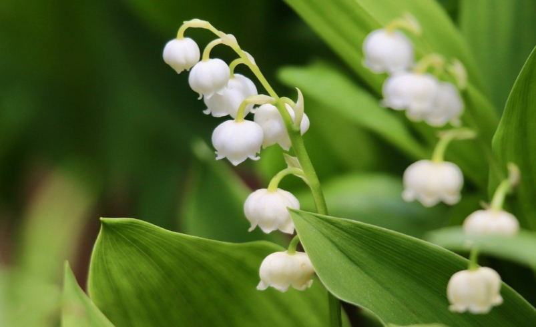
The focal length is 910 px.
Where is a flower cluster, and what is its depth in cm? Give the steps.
Position in the image: (249, 141)
Endpoints: (203, 21), (305, 287)
Apparent size = sqrt((305 - 203)**2 + (287 - 21)**2) = 285 px
Actual size ~ 4.1 cm
Distance from the camera = focal length * actual size / apparent size = 910 * 4.1 / 285 = 13.1 cm
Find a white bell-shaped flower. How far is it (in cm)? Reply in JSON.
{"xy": [286, 271], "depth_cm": 13.0}
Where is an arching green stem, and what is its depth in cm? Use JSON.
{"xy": [505, 187], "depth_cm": 13.0}
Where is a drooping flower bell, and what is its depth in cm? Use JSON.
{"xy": [432, 183], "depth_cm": 13.9}
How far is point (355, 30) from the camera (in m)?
0.183
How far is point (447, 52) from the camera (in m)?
0.199
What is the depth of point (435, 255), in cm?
13.5
